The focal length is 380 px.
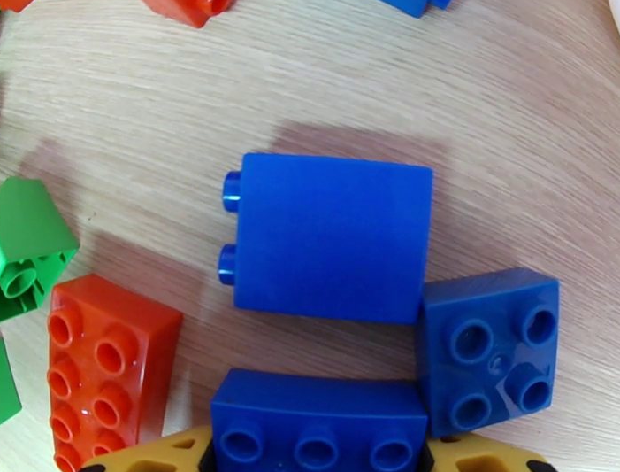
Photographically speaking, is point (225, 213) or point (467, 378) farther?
point (225, 213)

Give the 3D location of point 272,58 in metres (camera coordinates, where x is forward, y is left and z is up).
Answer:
(0.085, 0.009, 0.044)

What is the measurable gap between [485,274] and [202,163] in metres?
0.07

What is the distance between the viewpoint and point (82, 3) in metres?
0.09

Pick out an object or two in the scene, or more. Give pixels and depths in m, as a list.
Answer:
- blue six-stud brick [320,421]: 0.070 m

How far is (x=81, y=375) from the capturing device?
0.246ft

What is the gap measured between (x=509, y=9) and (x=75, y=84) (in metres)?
0.13

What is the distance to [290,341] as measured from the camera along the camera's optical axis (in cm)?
8.9

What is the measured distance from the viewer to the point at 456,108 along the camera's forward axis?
0.269ft

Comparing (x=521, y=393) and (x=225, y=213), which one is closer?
(x=521, y=393)

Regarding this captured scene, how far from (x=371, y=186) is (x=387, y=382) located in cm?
4.9

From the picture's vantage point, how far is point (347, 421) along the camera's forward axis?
0.07 meters

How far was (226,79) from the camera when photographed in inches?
3.38

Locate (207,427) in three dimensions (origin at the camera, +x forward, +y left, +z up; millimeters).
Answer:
(80, 25, -47)

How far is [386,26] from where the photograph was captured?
82mm

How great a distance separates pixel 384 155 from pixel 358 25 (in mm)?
35

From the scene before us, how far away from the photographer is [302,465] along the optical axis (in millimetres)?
65
